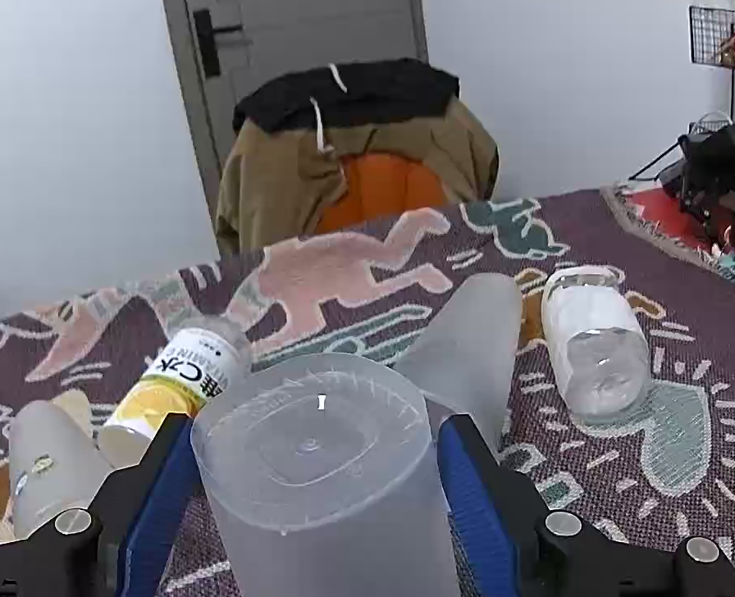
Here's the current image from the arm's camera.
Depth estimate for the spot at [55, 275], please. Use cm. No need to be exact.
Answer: 157 cm
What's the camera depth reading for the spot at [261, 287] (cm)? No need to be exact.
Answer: 48 cm
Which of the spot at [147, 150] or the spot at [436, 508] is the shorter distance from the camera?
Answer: the spot at [436, 508]
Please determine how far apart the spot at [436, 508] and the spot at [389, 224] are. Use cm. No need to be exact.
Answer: 44 cm
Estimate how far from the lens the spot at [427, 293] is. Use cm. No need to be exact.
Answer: 48 cm
